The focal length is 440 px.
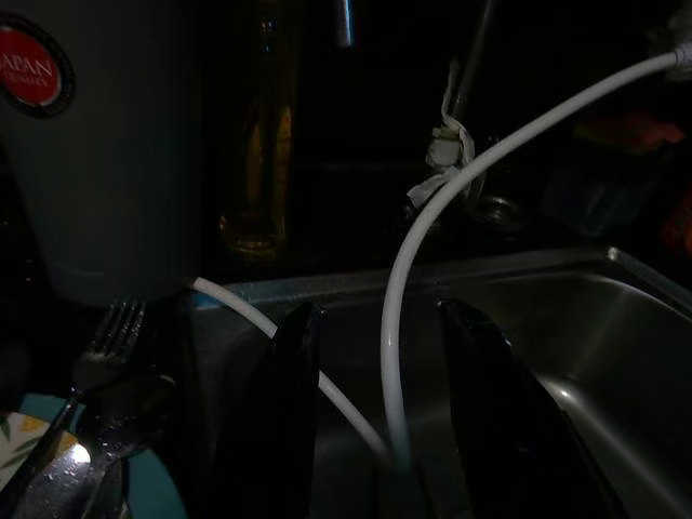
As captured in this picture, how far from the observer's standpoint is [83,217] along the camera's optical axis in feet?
0.88

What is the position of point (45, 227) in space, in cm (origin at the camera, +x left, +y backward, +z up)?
(19.1, -27.6, 1.6)

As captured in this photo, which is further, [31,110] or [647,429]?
[647,429]

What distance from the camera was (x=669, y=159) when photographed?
0.53 m

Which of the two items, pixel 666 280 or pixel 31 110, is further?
pixel 666 280

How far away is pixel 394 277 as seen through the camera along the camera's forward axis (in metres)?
0.28

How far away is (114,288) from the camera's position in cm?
29.7

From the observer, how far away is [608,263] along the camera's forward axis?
22.26 inches

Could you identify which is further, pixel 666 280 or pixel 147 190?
pixel 666 280

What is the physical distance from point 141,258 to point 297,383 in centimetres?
25.7

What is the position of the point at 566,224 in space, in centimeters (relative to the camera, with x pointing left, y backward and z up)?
(-27.1, -55.8, 3.6)

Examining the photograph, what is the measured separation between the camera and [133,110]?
0.25 metres

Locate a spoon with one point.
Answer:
[76,455]

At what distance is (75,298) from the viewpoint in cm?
29.8

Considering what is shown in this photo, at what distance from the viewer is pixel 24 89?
22.5 centimetres

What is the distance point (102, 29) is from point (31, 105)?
0.06 meters

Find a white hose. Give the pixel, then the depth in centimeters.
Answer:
[397,283], 27.9 centimeters

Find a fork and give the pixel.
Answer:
[109,336]

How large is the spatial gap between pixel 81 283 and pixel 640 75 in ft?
1.38

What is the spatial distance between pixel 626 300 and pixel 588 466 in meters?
0.55
